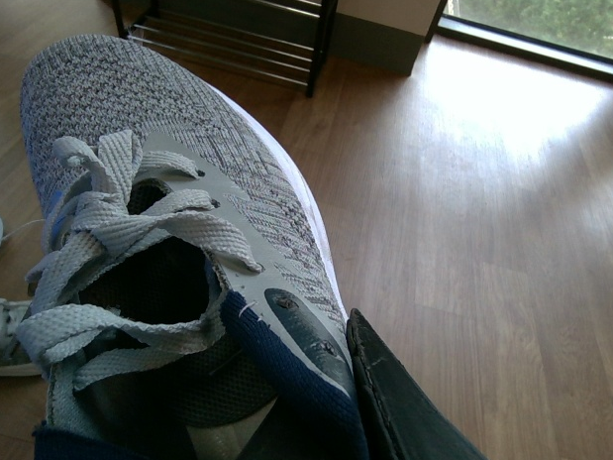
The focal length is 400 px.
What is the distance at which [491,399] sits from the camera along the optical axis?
1.968ft

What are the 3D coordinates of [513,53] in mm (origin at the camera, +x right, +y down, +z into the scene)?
(738, -631, 1392)

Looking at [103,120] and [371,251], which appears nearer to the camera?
[103,120]

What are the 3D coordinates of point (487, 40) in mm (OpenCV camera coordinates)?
(636, -666, 1371)

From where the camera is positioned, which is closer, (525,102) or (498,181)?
(498,181)

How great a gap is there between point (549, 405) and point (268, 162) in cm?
68.1

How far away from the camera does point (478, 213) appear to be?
0.85m

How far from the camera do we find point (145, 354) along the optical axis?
94mm

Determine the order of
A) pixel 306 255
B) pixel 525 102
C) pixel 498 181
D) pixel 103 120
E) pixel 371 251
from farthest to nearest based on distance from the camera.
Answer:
1. pixel 525 102
2. pixel 498 181
3. pixel 371 251
4. pixel 103 120
5. pixel 306 255

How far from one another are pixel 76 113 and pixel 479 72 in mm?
1374

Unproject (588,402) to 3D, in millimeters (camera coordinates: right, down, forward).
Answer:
(457, 278, 626)

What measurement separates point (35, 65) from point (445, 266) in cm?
70.6

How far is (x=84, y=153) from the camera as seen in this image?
0.10m

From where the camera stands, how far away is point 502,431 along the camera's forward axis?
57.1cm

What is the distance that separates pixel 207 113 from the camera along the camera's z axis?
0.488 feet

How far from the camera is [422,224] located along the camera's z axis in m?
0.80

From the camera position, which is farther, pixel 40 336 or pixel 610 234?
pixel 610 234

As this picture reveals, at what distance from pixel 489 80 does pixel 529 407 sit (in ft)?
3.32

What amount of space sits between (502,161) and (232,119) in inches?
39.02

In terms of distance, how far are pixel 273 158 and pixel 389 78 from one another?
1110 mm

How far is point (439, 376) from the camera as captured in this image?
0.61m

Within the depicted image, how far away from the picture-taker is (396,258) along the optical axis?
735 millimetres

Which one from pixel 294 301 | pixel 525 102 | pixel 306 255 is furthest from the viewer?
pixel 525 102
